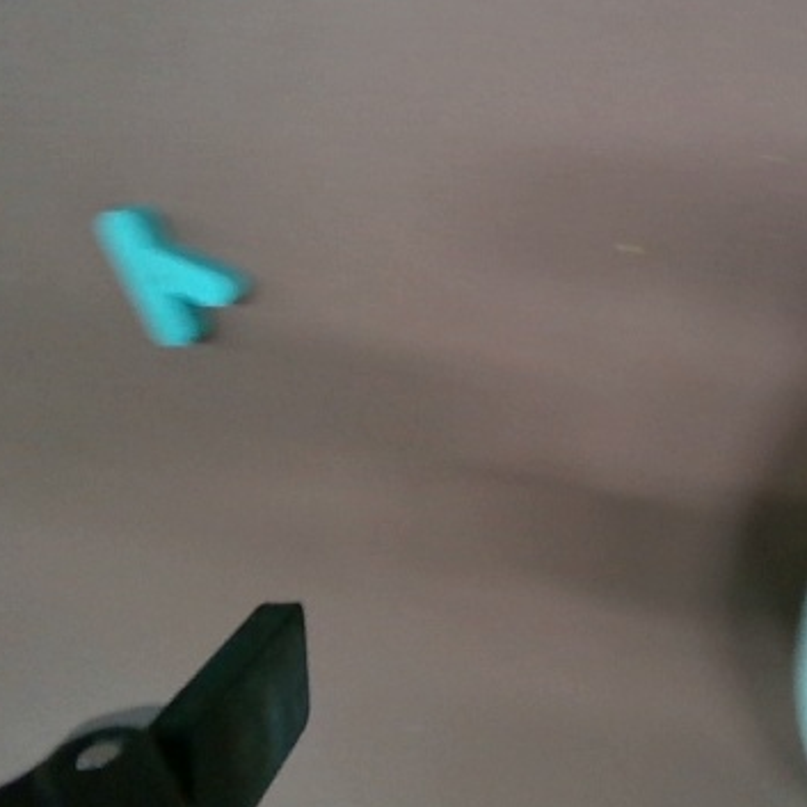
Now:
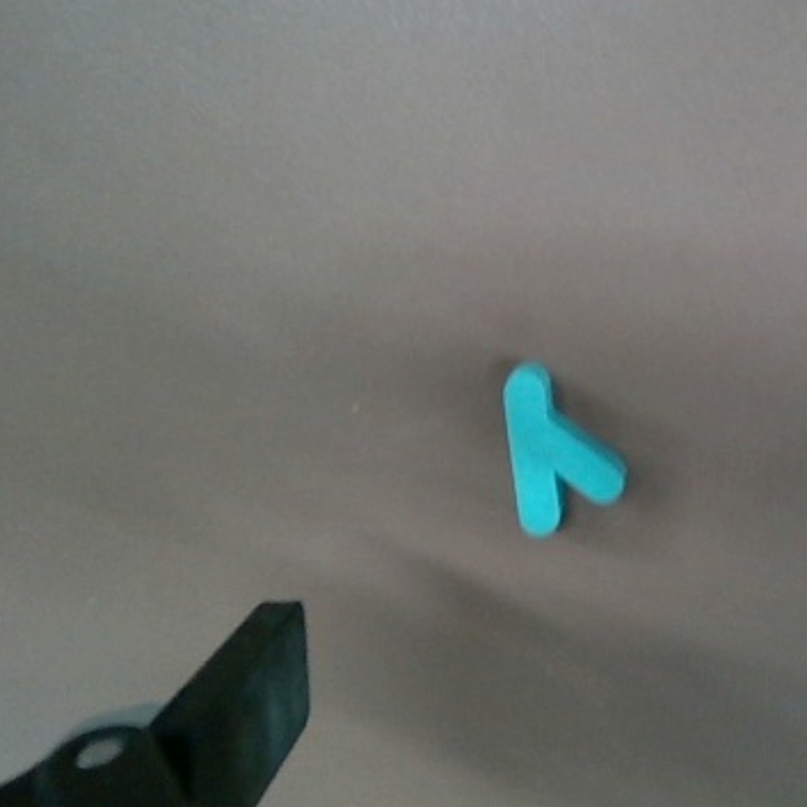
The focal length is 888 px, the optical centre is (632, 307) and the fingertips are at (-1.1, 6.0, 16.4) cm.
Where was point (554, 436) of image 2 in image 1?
[157, 262]
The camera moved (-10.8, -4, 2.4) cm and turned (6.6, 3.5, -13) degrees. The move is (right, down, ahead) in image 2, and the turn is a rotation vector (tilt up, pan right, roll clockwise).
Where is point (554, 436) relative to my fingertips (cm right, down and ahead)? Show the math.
Match in image 1: (157, 262)
Lens distortion: small
Without the rotation = (157, 262) rotated by (-6.6, -3.5, 13) degrees = (100, 249)
Parallax in x = 100 - 554 = -454 px
Pixels from centre = 100 - 632 = -532 px
Depth = (focal length * move right - pixels from centre * move ahead) / parallax = (888 * (-10.8) - (-532) * 2.4) / (-454) = (-9590.4 - (-1276.8)) / (-454) = -8313.6 / (-454) = 18.3 cm
Right of the camera = (x - centre x) * depth / focal length = (554 - 632) * 18.3 / 888 = -1.6 cm
Down from the camera = (y - centre y) * depth / focal length = (436 - 307) * 18.3 / 888 = 2.7 cm
From the fingertips = (right, down, depth) - fingertips = (-1.6, 2.7, 18.3) - (-1.1, 6.0, 16.4) = (-0.5, -3.3, 1.9) cm
Would the fingertips close on that exact spot? no
